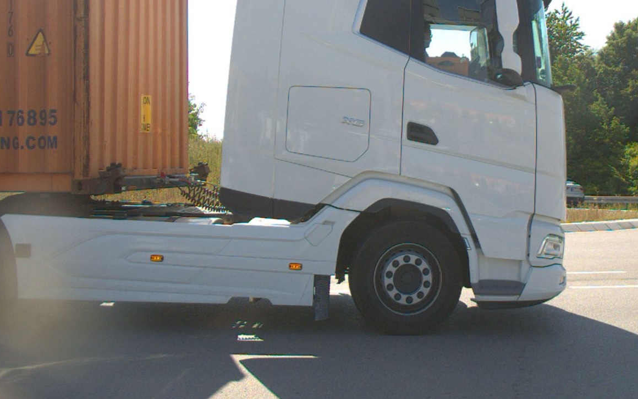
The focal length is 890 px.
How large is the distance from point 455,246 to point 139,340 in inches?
109

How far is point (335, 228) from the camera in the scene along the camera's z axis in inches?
306

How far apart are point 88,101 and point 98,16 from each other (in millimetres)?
788

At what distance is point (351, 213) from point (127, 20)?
10.3 ft

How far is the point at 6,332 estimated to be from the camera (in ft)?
25.6

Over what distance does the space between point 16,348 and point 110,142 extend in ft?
7.70

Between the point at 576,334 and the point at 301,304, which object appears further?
the point at 301,304

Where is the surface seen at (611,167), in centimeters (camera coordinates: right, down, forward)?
(1706, -179, 5099)

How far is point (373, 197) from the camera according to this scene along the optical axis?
7.57 metres

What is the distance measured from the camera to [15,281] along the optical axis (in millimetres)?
7907

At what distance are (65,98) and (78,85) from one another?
0.93 ft

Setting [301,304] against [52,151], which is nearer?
[52,151]

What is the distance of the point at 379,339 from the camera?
743cm

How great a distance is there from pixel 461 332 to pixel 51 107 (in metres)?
4.03

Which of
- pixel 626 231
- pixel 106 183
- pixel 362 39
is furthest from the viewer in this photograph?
pixel 626 231

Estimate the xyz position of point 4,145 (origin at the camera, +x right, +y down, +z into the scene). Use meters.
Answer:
(-2.75, -0.46, 7.91)

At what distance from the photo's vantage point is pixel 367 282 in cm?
768

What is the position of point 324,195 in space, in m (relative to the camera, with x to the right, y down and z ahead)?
(0.05, -0.04, 7.61)

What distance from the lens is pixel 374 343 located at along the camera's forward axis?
7.78m

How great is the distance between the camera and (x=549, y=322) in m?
8.10

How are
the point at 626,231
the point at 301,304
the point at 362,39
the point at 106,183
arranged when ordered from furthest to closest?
1. the point at 626,231
2. the point at 301,304
3. the point at 106,183
4. the point at 362,39

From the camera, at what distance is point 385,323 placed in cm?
768

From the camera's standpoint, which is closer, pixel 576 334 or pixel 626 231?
pixel 576 334
